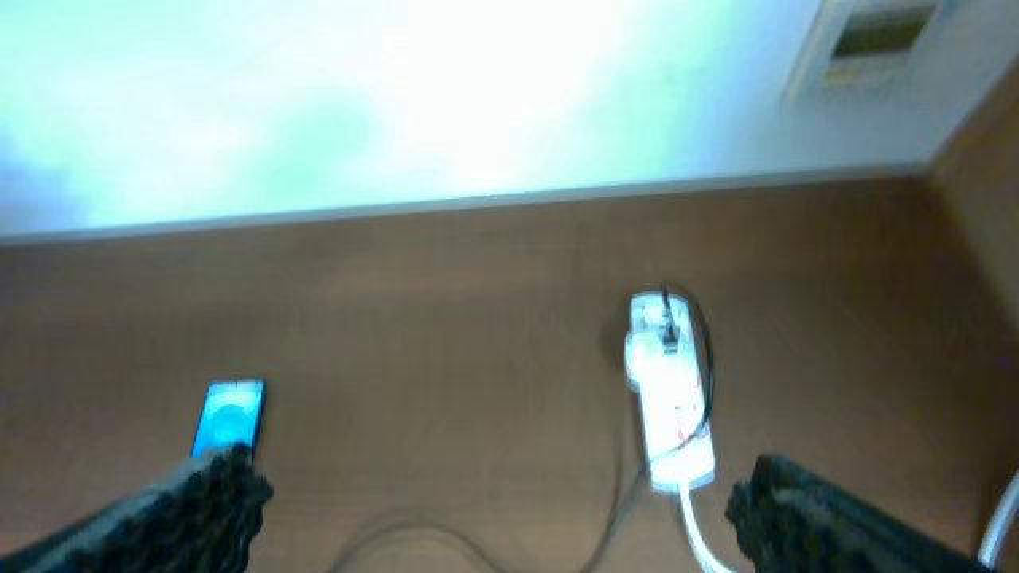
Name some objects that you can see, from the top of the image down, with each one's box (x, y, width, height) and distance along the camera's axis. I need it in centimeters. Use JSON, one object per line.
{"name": "white power strip", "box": [626, 291, 89, 204], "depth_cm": 56.2}
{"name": "smartphone", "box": [191, 379, 73, 78], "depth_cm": 61.8}
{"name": "white cable", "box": [678, 484, 56, 89], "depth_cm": 50.3}

